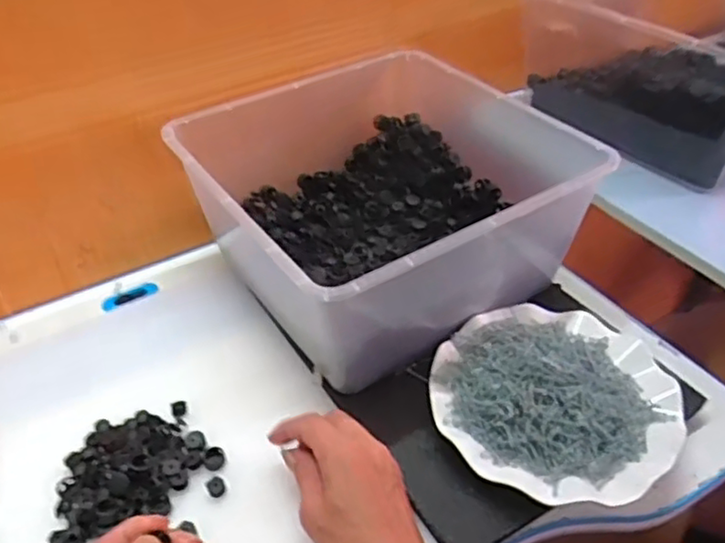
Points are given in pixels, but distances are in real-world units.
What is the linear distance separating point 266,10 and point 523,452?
477 mm

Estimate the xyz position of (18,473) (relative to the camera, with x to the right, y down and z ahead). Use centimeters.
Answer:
(-26.5, 15.5, 51.5)

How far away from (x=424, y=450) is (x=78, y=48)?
1.466ft

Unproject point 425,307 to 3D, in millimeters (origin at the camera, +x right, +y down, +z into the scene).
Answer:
(53, 30, 568)

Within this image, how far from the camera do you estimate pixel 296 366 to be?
1.910ft

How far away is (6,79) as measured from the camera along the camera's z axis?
561 millimetres

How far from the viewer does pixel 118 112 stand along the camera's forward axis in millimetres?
629

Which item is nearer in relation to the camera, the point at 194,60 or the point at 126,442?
the point at 126,442

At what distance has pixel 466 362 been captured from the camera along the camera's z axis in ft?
1.765

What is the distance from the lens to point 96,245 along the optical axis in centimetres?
68.2

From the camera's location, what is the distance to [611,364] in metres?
0.544

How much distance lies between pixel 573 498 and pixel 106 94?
1.697 ft

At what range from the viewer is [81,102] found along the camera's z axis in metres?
0.605

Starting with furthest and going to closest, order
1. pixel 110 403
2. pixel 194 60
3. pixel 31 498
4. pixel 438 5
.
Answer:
pixel 438 5 → pixel 194 60 → pixel 110 403 → pixel 31 498

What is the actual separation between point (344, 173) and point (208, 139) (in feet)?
0.537

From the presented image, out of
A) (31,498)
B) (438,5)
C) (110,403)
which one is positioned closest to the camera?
(31,498)

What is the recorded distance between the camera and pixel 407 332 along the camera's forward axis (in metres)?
0.559

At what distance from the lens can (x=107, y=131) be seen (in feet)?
2.069

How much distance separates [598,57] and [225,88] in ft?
1.936

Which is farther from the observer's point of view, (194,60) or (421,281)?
(194,60)

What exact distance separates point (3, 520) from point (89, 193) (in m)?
0.304

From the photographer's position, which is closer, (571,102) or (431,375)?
(431,375)

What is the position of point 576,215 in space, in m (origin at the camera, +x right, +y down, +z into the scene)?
(0.189, -0.050, 0.599)
